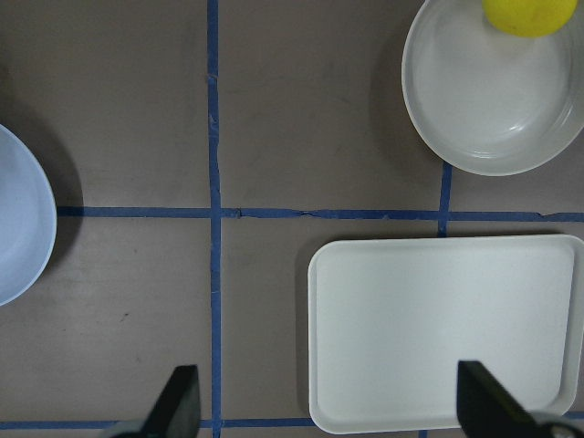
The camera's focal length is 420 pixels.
Depth of the surface at (470,365) from the viewer? Answer: About 0.138 metres from the camera.
Which one is closer up, the surface at (171,20) or the surface at (283,379)? Answer: The closer one is the surface at (171,20).
does the camera sit more than 0.2 metres from the surface at (326,27) Answer: yes
Tell me the distance between the surface at (224,158) and the surface at (344,172). Answer: About 0.122 metres apart.
Please compute the straight-line distance between the surface at (171,20) and the surface at (458,222). Answer: Just about 0.350 metres.
